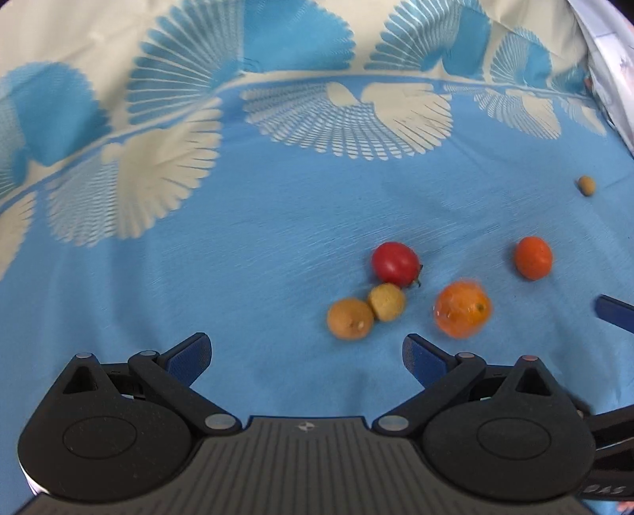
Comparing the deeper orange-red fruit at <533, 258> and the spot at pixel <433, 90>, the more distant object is the spot at pixel <433, 90>.
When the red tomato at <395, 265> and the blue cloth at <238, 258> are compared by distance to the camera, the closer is the red tomato.
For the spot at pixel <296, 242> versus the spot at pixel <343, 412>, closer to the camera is the spot at pixel <343, 412>.
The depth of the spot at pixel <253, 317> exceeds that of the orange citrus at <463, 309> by 3.0 cm.
